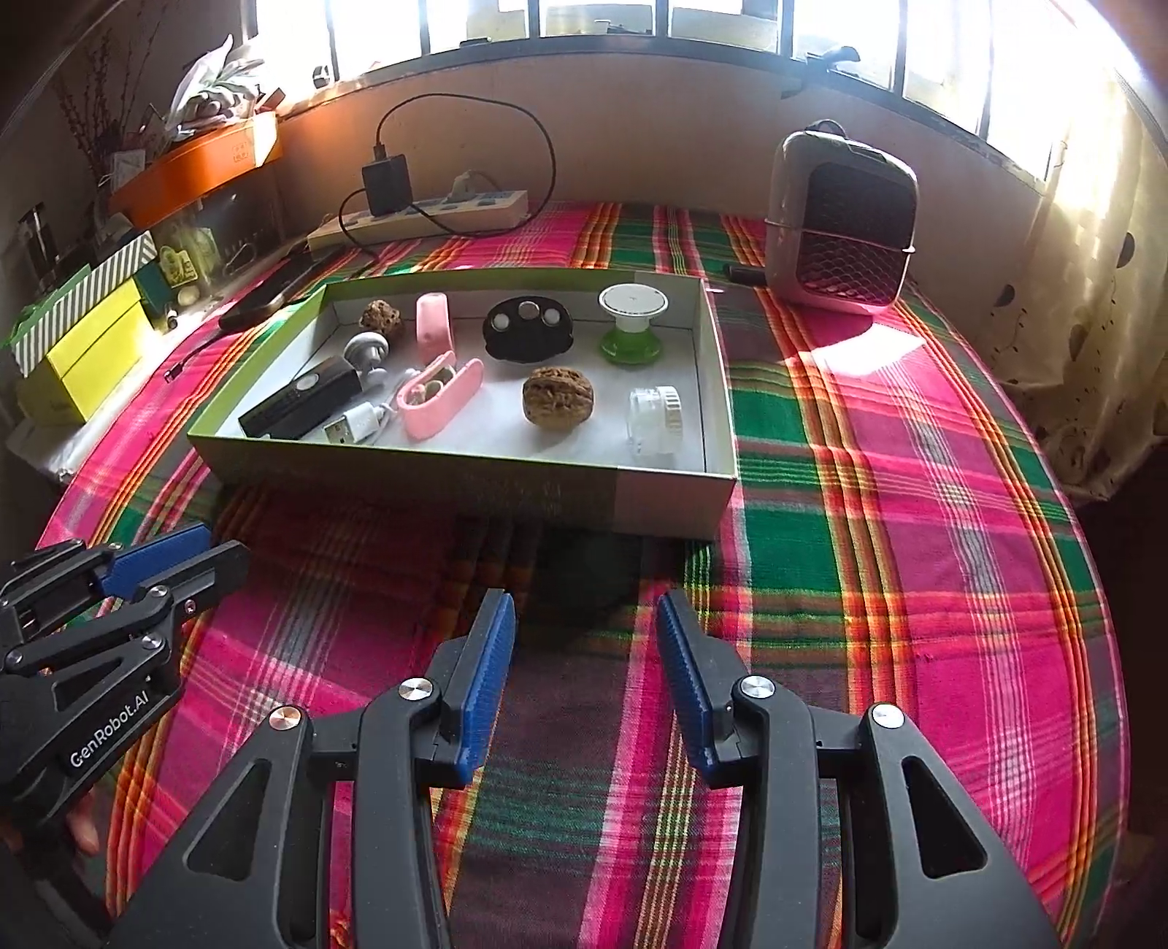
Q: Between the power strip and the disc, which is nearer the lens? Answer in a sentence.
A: It looks like the disc is nearer.
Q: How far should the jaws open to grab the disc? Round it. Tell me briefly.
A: Just about 0.05 m.
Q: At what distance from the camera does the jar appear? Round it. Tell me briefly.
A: Maybe 0.17 m.
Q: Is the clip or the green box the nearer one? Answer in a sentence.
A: The green box is closer to the camera.
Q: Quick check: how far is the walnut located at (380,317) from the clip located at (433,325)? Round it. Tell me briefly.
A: Straight line: 0.04 m.
